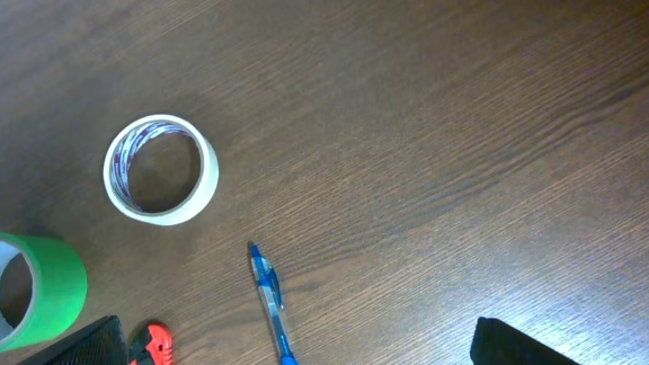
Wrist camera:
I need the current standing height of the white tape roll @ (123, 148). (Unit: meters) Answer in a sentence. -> In this pose, the height of the white tape roll @ (123, 148) is 0.025 m.
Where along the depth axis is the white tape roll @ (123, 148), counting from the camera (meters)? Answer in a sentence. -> As far as I can tell, the white tape roll @ (123, 148) is 0.309 m from the camera.
